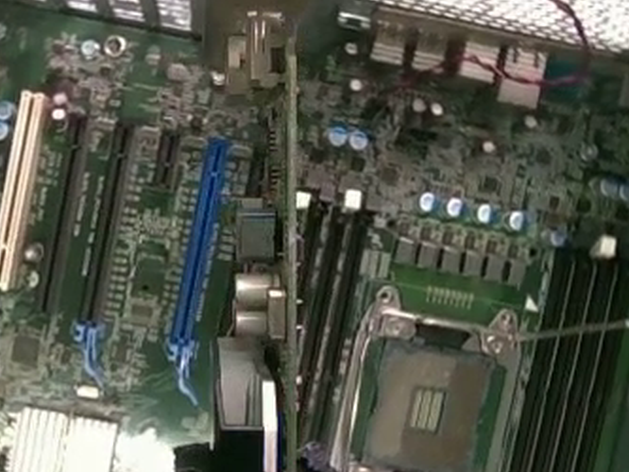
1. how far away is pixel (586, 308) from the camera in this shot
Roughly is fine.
14 inches
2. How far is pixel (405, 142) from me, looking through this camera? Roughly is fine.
13 inches
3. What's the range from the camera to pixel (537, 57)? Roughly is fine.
13 inches
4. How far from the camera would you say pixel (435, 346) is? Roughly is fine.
14 inches
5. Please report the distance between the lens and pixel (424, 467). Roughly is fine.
14 inches
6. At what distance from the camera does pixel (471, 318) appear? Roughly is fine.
14 inches
